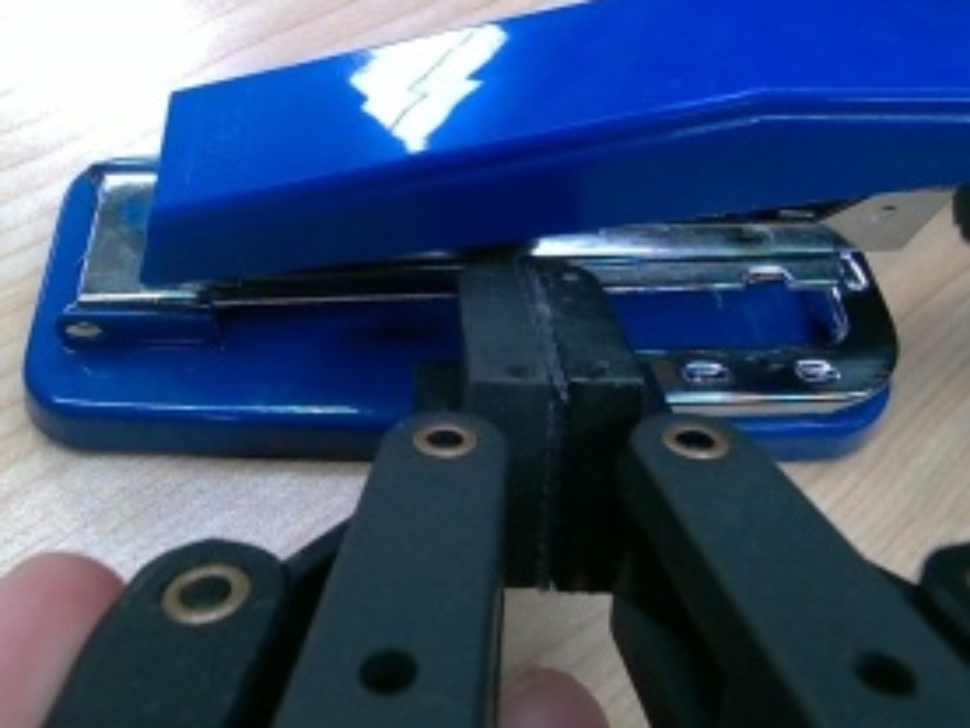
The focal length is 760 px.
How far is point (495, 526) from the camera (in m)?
0.053
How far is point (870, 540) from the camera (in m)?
0.117
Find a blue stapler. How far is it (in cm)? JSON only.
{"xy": [632, 138], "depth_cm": 8.5}
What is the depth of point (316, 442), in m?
0.109
